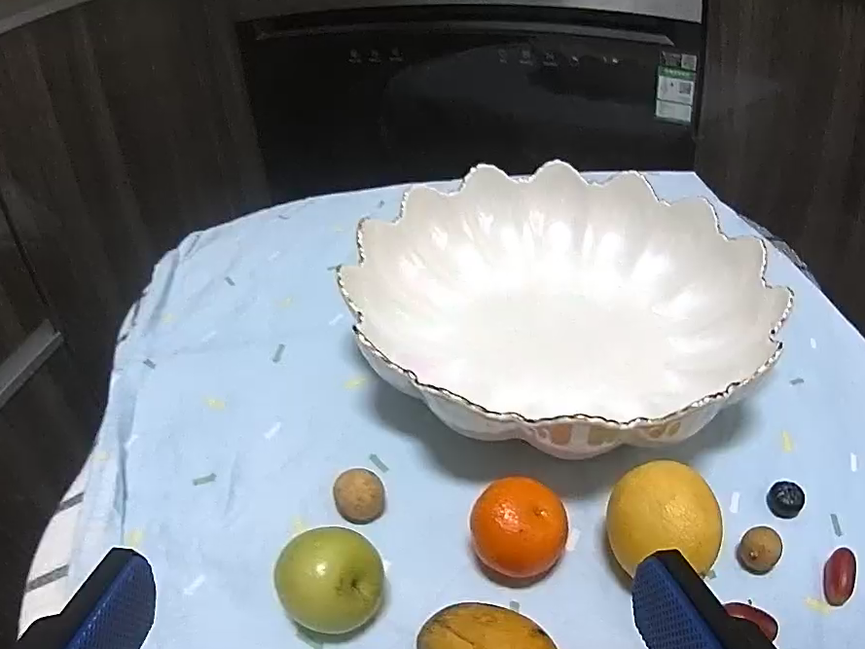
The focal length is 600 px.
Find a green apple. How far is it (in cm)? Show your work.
Location: (327, 581)
Edge pixels: (273, 582), (384, 582)
Span in pixels = 384 - 273 = 111 px
Actual span ~ 4.8 cm
Depth = focal length * actual span / span in pixels = 600 * 4.8 / 111 = 25.9 cm
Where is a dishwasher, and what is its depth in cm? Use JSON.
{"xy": [467, 83], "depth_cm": 64.5}
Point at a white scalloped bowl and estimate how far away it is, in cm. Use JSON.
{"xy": [559, 299], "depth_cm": 42.0}
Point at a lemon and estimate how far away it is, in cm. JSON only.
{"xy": [665, 518], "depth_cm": 23.2}
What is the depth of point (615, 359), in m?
0.367
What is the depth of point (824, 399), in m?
0.320
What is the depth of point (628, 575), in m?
0.262
